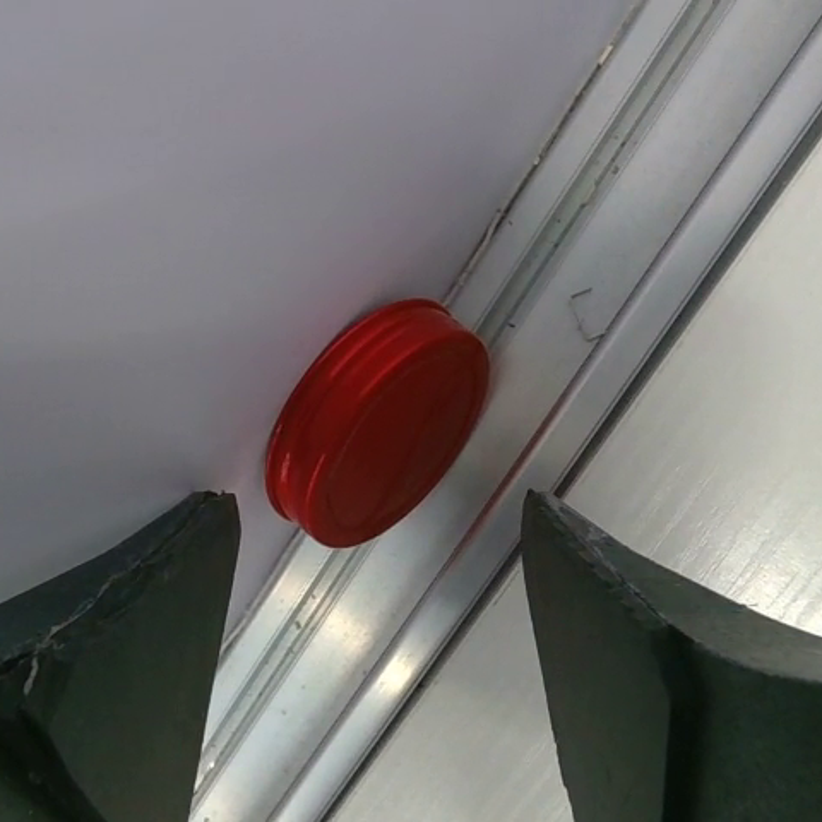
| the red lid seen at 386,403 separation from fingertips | 0.022 meters |
